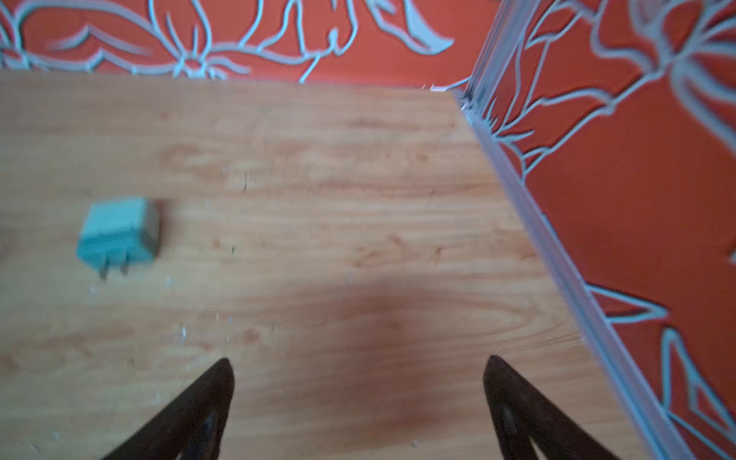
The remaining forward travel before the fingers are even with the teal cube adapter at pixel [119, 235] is 4.1 in.
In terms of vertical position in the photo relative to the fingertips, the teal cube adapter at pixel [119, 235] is further up.
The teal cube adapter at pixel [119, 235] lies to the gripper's left.
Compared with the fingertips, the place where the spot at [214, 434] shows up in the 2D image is lower.
